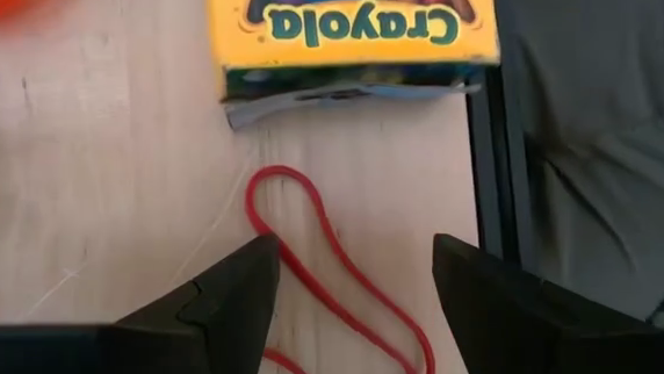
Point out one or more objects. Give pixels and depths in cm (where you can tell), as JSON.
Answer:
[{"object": "crayon box", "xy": [353, 28], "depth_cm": 8.6}, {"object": "thin red rubber band", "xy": [338, 280]}]

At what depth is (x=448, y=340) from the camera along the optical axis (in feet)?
0.378

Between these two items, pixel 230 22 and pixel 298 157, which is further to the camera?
pixel 298 157

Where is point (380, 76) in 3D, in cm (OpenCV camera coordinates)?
(1.2, -2.7, 9.2)

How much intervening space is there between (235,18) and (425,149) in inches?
2.60

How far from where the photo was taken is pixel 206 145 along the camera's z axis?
10.1 centimetres

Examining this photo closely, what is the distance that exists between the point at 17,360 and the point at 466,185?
0.112 meters

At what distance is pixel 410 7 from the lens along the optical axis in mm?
89

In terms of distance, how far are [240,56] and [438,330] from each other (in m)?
0.095

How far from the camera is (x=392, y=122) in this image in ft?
0.374

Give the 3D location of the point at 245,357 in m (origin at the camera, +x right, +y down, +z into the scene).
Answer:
(-0.018, 0.035, 0.077)

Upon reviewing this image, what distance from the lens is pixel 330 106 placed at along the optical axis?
0.109 metres

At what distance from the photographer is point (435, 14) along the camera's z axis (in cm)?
9.0

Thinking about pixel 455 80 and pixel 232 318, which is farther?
pixel 455 80

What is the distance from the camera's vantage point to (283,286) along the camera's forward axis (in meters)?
0.104

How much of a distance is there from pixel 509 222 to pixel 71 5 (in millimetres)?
139

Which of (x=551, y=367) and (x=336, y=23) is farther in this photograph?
(x=336, y=23)

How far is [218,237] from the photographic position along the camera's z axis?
10.1cm
